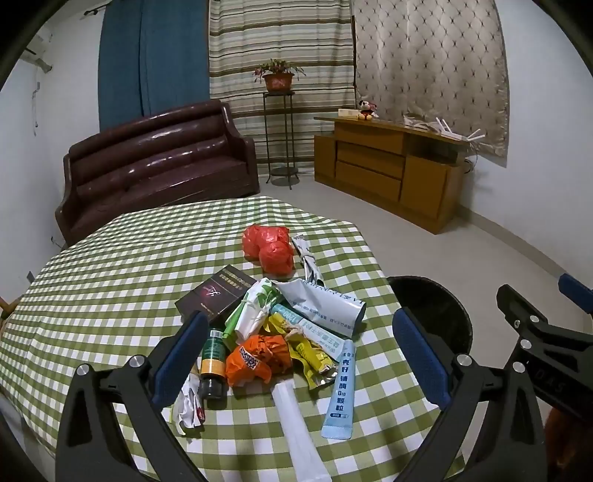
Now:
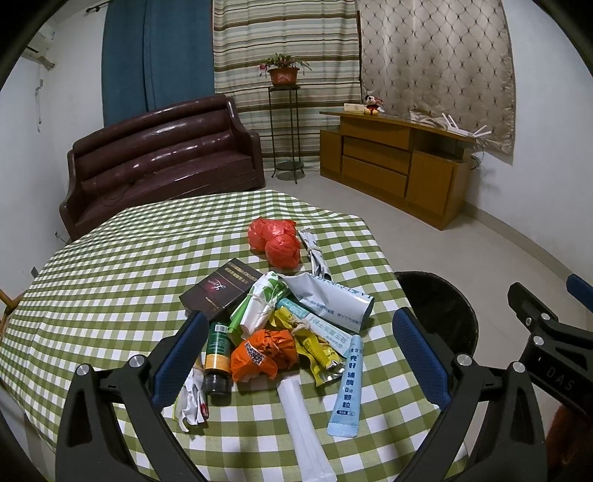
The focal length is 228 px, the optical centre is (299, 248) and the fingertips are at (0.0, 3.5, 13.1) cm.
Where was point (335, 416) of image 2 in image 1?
[329, 419]
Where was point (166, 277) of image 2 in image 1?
[162, 283]
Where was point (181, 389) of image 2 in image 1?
[179, 392]
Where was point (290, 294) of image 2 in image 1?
[283, 300]
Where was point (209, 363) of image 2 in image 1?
[204, 368]
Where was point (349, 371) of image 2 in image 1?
[342, 375]
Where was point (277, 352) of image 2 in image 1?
[271, 357]
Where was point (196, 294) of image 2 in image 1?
[191, 301]
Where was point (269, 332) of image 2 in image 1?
[263, 338]
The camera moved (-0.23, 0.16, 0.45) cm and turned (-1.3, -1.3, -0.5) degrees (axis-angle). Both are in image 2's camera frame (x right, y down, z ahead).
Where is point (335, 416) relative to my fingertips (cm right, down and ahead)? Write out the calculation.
Match in image 1: (329, 419)
Lens distortion: too large to triangulate
Estimated depth ≈ 13.8 cm
Right of the camera ≈ 2.8 cm
Down from the camera ≈ 12.9 cm
From the fingertips = (right, down, depth) − fingertips = (2.8, 12.9, 13.8) − (0.0, 3.5, 13.1) = (2.8, 9.4, 0.7) cm
Between the fingers? no
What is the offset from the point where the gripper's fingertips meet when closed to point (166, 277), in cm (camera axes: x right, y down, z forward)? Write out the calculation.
Match in image 1: (162, 283)
Lens distortion: too large to triangulate
Estimated depth ≈ 27.9 cm
Right of the camera ≈ -18.7 cm
Down from the camera ≈ 4.0 cm
From the fingertips = (right, down, depth) − fingertips = (-18.7, 4.0, 27.9) − (0.0, 3.5, 13.1) = (-18.7, 0.5, 14.8) cm
Between the fingers? no
